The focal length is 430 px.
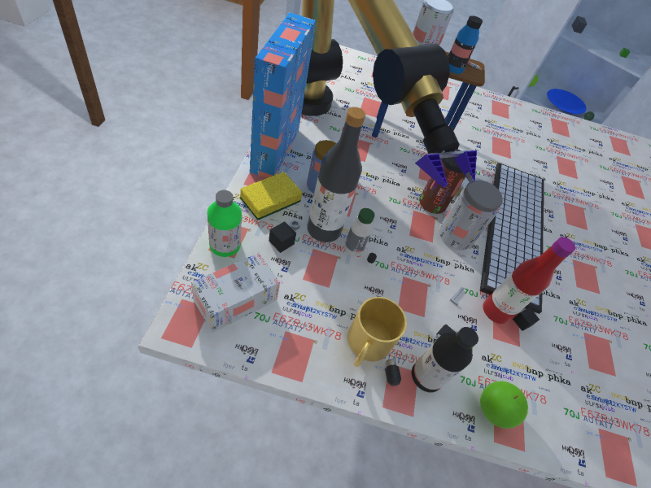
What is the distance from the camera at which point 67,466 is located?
4.152 feet

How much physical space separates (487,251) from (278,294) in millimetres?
479

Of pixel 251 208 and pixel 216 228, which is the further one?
pixel 251 208

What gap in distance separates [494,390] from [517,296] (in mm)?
180

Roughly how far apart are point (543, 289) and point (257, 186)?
59.3 cm

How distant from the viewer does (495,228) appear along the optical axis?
0.995 metres

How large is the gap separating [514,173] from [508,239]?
24.9cm

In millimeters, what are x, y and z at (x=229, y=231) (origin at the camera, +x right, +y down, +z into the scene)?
(-174, -23, 777)

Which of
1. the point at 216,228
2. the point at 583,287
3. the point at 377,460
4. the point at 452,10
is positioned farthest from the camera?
the point at 377,460

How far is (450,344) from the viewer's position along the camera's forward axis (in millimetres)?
649

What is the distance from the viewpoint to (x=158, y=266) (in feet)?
5.622

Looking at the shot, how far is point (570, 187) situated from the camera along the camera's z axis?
3.822ft

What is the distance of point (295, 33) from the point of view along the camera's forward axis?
835 millimetres

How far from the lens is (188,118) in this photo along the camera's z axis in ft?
7.445

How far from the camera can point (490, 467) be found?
147.8 centimetres

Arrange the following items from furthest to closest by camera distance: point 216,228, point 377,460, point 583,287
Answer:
1. point 377,460
2. point 583,287
3. point 216,228

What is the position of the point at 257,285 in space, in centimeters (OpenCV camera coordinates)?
(-11.8, 7.3, 73.8)

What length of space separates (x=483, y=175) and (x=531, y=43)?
3.084 feet

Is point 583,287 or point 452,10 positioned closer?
point 452,10

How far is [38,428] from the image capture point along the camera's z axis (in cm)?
131.0

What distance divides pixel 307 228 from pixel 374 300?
0.249 metres

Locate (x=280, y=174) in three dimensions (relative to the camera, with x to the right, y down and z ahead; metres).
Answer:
(-0.101, -0.156, 0.955)
